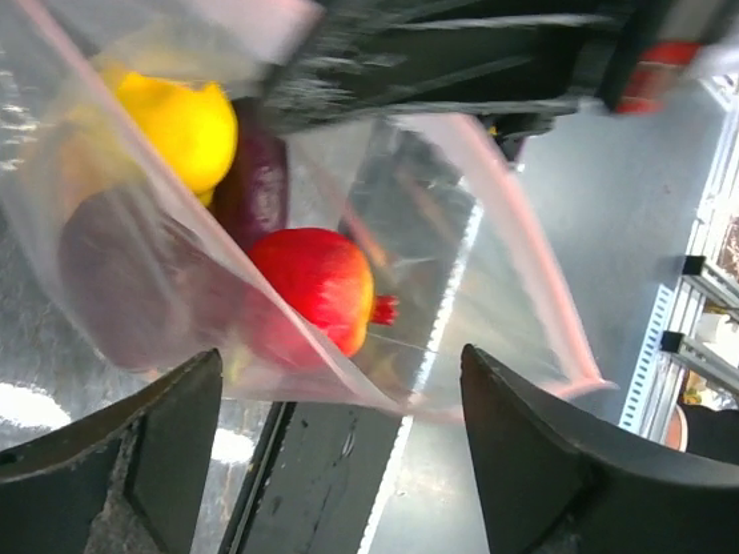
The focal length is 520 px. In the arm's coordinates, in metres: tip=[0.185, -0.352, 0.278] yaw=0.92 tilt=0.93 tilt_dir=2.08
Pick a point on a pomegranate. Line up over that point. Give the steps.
Pomegranate: at (320, 280)
Going straight down, the gripper lands at: (171, 303)
Offset right in the picture ≈ 0.038 m
Offset up in the picture ≈ 0.020 m
Picture right, in the arm's axes = (cos(yaw), sin(yaw)) = (cos(0.92), sin(0.92)) = (0.606, 0.796)
Picture up, in the arm's axes = (-sin(yaw), cos(yaw)) = (-0.796, 0.606)
Move = offset right × picture right + offset up × picture up = 0.038 × (0.606, 0.796) + 0.020 × (-0.796, 0.606) = (0.007, 0.042) m
Goal = tip + move = (0.185, -0.352) + (0.007, 0.042) = (0.192, -0.310) m
Distance to move = √(0.007² + 0.042²) = 0.043 m
Already lined up (within 0.02 m)? 0.043 ≥ 0.02, so no
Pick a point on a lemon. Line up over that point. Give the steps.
Lemon: at (187, 125)
Going straight down, the gripper lands at: (171, 303)
Offset right in the picture ≈ -0.014 m (measured in the arm's xy plane; from this camera angle, the point appears right of the landing spot)
Offset up in the picture ≈ 0.095 m
Picture right, in the arm's axes = (cos(yaw), sin(yaw)) = (cos(0.92), sin(0.92)) = (0.606, 0.796)
Picture up, in the arm's axes = (-sin(yaw), cos(yaw)) = (-0.796, 0.606)
Move = offset right × picture right + offset up × picture up = -0.014 × (0.606, 0.796) + 0.095 × (-0.796, 0.606) = (-0.084, 0.046) m
Goal = tip + move = (0.185, -0.352) + (-0.084, 0.046) = (0.101, -0.306) m
Distance to move = √((-0.084)² + 0.046²) = 0.096 m
Already lined up (within 0.02 m)? 0.096 ≥ 0.02, so no
